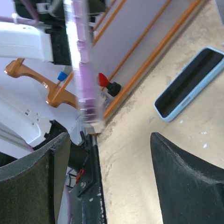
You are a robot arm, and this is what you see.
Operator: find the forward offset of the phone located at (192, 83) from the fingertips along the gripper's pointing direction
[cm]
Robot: I'd say 18.5 cm.
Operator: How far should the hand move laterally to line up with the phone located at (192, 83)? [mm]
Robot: Should be 142 mm right.
